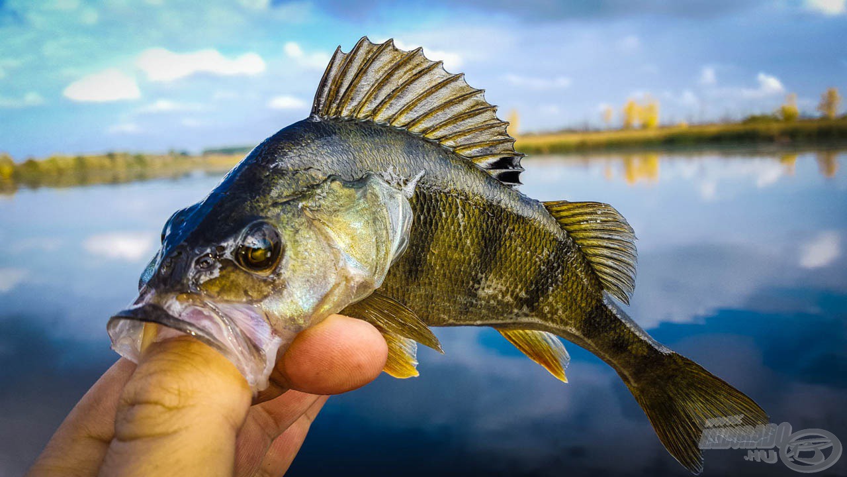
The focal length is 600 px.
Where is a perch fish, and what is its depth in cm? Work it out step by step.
Location: (413, 247)
Opposite edges: (178, 211), (763, 415)
Size in pixels = sqrt((763 - 178)^2 + (415 - 211)^2) = 620 px
Physical size: about 14.0 cm
Distance from the camera = focal length * physical size / size in pixels = 600 * 14.0 / 620 = 13.5 cm
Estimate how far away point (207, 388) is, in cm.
9.5
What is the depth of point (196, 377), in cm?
9.6
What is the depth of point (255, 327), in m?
0.105
